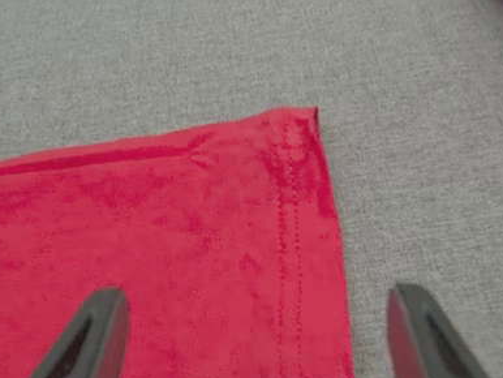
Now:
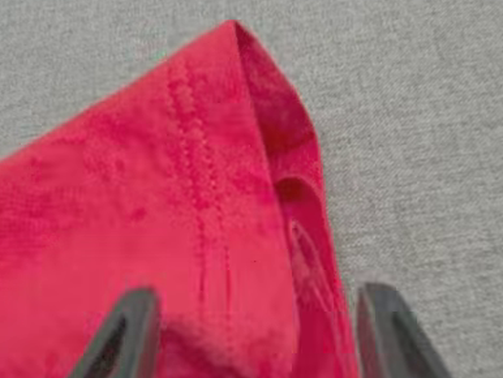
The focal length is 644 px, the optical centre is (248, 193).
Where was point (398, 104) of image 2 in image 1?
hidden
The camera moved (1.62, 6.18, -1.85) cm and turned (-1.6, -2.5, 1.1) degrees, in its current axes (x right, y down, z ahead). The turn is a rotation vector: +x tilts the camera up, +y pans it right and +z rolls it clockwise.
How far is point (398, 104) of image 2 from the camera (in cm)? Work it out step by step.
Match in image 1: hidden, so can't triangulate
Estimated depth ≈ 17.3 cm
